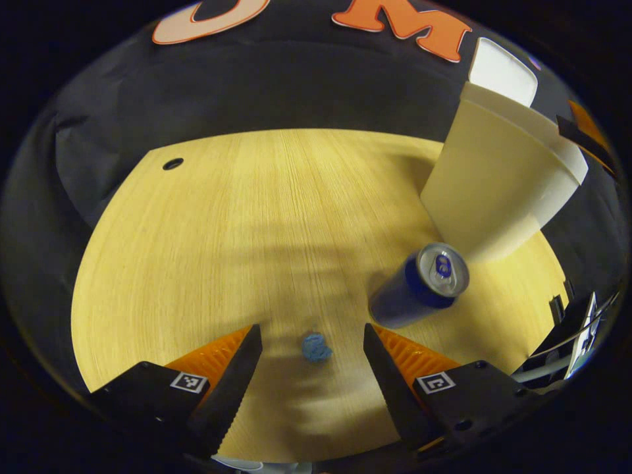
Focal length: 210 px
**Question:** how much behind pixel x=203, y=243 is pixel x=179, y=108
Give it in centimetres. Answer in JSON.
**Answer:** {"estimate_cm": 8.8}

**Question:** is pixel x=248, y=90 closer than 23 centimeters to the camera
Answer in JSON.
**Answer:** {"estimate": false}

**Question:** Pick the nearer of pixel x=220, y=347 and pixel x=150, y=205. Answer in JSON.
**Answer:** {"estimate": "pixel x=220, y=347"}

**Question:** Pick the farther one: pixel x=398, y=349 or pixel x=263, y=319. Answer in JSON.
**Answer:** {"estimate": "pixel x=263, y=319"}

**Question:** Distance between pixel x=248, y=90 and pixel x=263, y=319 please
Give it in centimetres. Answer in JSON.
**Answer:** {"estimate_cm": 55.7}

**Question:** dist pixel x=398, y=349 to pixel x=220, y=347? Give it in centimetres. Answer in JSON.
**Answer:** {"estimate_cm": 10.9}

